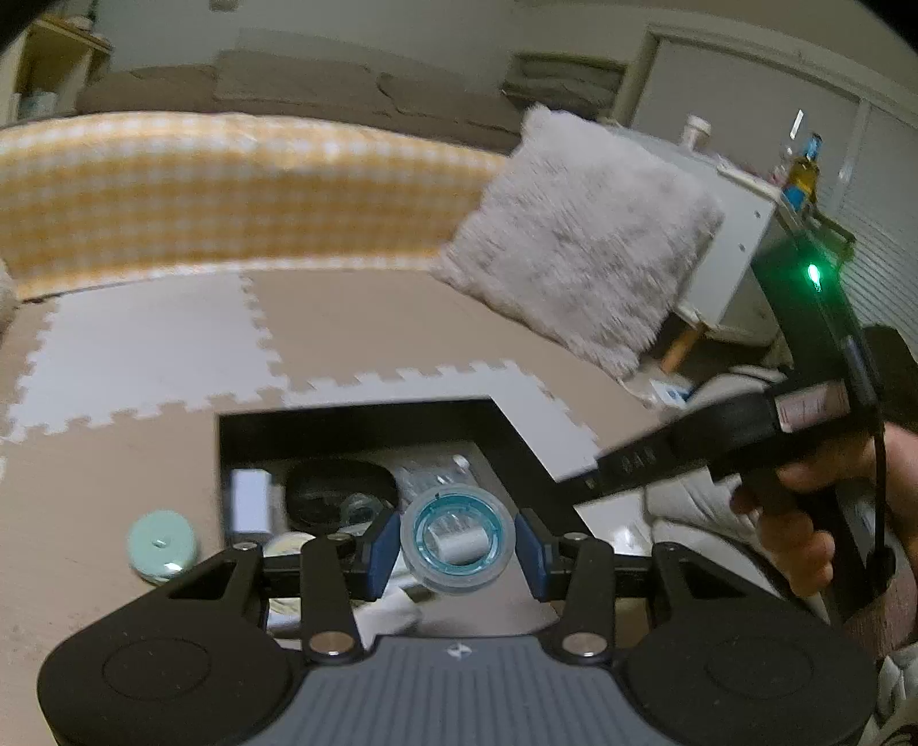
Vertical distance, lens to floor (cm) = 24.1
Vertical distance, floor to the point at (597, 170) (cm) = 26.4
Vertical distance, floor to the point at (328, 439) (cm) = 4.1
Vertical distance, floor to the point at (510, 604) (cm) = 0.0
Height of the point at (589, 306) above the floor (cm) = 7.6
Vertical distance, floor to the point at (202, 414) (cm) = 0.0
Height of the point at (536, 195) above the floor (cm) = 19.1
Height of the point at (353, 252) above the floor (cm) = 2.7
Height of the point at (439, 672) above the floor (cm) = 17.9
